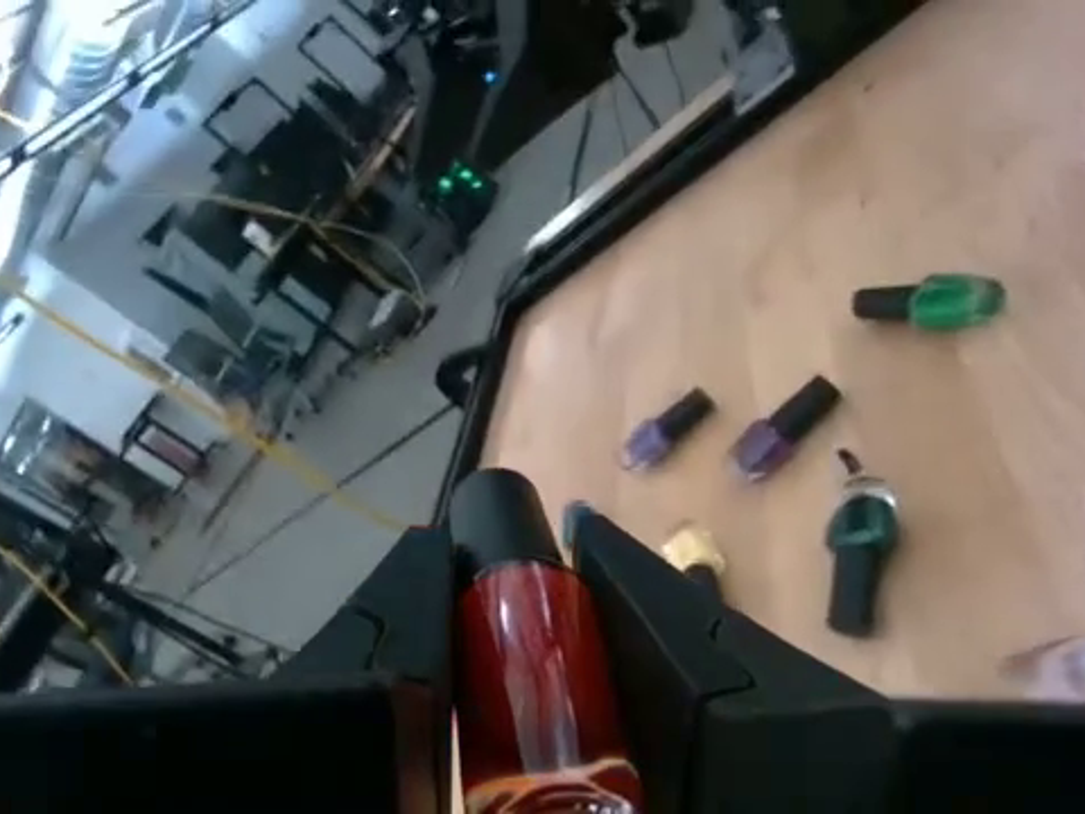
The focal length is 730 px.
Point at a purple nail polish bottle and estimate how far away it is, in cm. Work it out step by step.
Pixel: (765, 448)
Edge pixels: (741, 470), (829, 382)
Apparent size = sqrt((829 - 741)**2 + (470 - 382)**2) = 124 px
Physical size ~ 5.7 cm
Depth = focal length * physical size / apparent size = 730 * 5.7 / 124 = 33.6 cm
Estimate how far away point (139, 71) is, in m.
4.853
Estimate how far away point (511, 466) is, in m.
0.570
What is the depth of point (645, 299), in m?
0.567
